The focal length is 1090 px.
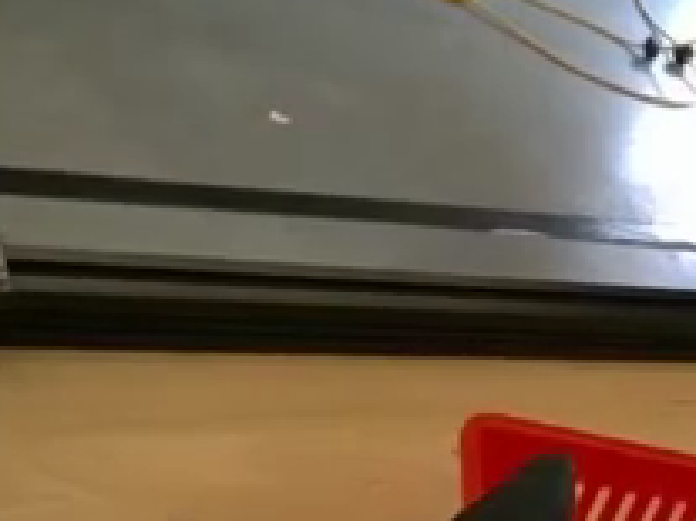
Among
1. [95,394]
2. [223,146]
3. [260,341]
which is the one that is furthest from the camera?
[223,146]

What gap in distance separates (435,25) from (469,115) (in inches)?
16.14

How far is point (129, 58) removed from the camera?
220.5 centimetres

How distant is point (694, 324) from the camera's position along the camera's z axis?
390 millimetres

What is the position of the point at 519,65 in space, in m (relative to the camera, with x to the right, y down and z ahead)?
(0.426, -0.484, 2.701)

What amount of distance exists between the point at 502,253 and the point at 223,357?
1718 millimetres

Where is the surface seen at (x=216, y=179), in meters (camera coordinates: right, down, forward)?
(-0.210, -0.136, 1.971)

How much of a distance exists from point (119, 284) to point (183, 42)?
80.40 inches

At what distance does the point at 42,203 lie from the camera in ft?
5.905

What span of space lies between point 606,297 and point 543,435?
0.143m

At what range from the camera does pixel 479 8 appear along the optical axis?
2884mm

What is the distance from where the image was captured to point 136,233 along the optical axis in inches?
70.71

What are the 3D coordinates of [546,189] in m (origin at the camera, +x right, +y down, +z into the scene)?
(0.414, -0.149, 2.257)

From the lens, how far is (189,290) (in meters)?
0.334

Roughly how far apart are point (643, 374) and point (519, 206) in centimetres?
181.8

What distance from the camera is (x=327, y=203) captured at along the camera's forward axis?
200.4 centimetres

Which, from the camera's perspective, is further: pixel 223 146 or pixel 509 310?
pixel 223 146

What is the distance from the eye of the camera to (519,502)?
9.2 centimetres

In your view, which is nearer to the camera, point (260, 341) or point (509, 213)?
point (260, 341)

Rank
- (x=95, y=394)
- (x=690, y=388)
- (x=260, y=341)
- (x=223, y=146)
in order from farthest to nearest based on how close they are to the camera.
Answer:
1. (x=223, y=146)
2. (x=690, y=388)
3. (x=260, y=341)
4. (x=95, y=394)

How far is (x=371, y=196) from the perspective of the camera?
205.4cm

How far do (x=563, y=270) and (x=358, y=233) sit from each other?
15.40 inches

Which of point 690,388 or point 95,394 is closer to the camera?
point 95,394
